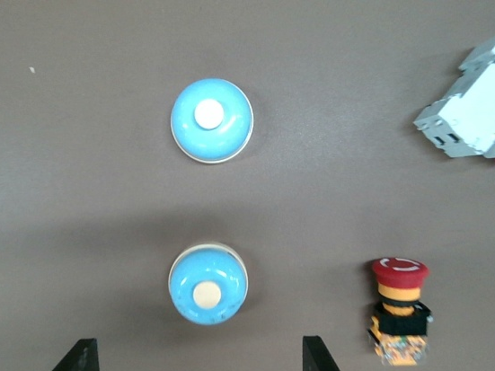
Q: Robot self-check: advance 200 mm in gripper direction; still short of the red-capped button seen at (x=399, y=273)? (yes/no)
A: No.
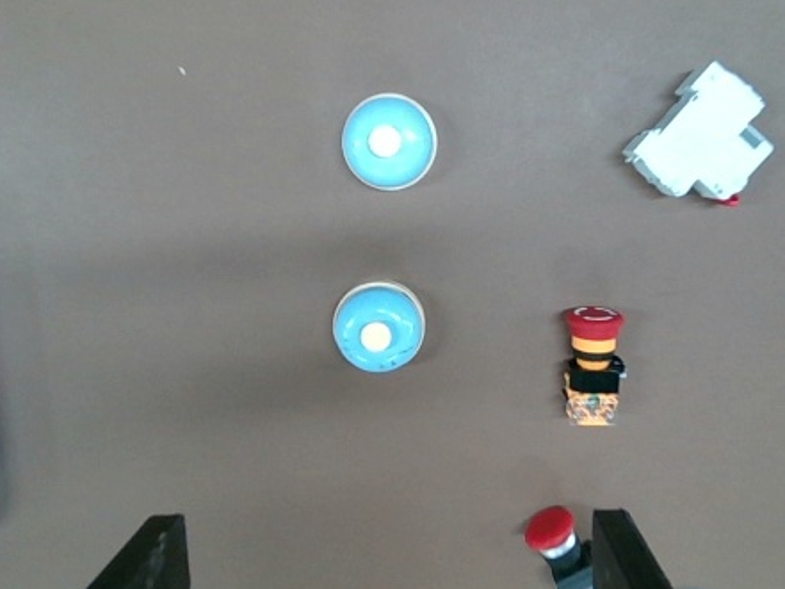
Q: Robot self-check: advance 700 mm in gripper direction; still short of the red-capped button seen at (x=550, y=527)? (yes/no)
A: No.
